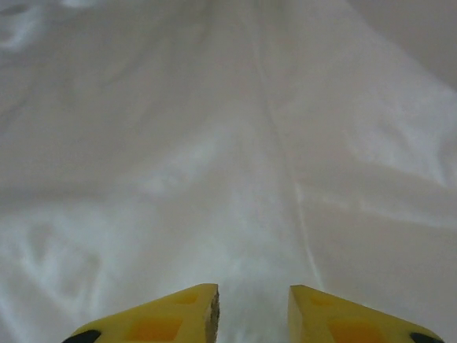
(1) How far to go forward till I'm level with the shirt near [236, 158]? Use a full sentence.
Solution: The fingertips would come level with the shirt near [236, 158] after a forward move of 80 mm.
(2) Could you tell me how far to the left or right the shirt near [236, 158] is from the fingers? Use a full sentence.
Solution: The left/right displacement of the shirt near [236, 158] relative to the tool tip is 9 mm to the left.
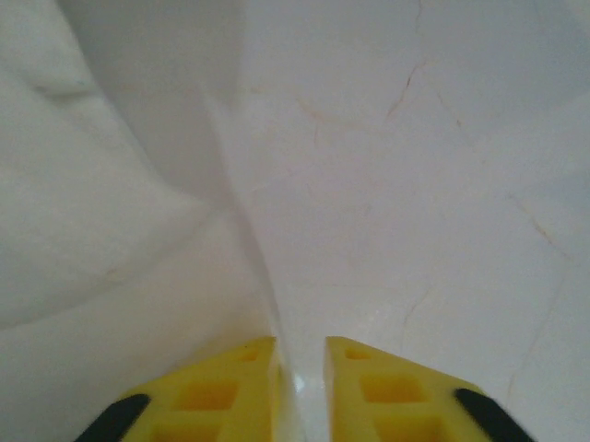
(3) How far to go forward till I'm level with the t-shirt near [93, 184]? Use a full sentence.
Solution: The fingertips would come level with the t-shirt near [93, 184] after a forward move of 30 mm.
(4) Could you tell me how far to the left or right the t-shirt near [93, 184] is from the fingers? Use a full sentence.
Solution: The left/right displacement of the t-shirt near [93, 184] relative to the tool tip is 61 mm to the left.
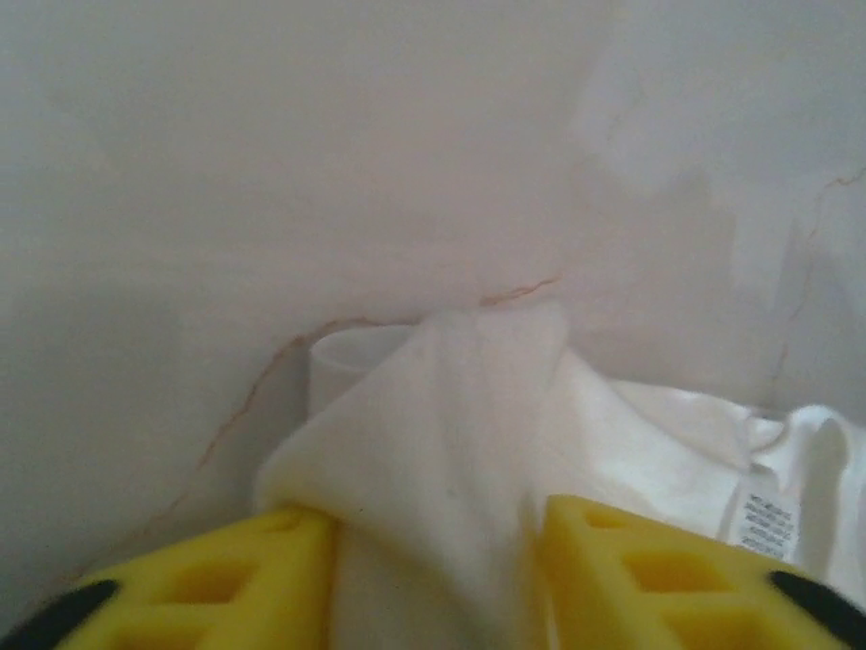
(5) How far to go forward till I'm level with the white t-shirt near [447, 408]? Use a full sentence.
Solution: The fingertips would come level with the white t-shirt near [447, 408] after a forward move of 6 mm.
